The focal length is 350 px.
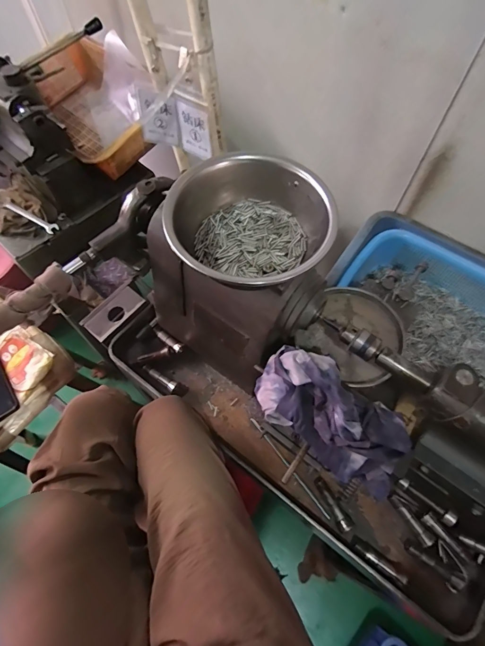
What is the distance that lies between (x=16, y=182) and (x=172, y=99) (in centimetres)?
47.6

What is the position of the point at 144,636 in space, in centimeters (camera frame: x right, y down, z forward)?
(-10.6, 34.1, 38.5)

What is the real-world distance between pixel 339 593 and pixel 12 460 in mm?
990

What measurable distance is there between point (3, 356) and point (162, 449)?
1.339ft

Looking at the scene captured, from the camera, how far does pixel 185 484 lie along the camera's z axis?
1.411 feet

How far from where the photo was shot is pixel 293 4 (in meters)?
0.616

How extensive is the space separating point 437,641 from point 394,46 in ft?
4.739

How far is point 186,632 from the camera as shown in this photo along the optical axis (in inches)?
14.21

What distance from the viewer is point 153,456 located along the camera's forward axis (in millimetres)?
458

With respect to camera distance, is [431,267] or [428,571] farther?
[431,267]

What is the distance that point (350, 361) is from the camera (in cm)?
48.1

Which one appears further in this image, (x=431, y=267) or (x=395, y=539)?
(x=431, y=267)

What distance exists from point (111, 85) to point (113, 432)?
0.956 m

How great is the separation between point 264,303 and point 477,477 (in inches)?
12.94

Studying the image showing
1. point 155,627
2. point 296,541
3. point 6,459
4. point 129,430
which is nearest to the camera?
point 155,627

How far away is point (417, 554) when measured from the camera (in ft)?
1.690

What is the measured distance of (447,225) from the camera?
73.1cm

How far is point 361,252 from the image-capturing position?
2.051 feet

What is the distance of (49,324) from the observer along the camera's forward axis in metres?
1.384

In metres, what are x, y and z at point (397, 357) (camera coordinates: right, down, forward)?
(0.180, 0.040, 0.411)

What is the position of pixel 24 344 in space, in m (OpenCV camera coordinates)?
(-0.414, 0.041, 0.674)

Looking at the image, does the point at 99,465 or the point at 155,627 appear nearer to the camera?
the point at 155,627

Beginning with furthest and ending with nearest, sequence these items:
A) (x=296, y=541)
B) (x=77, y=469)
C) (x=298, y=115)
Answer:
1. (x=296, y=541)
2. (x=298, y=115)
3. (x=77, y=469)
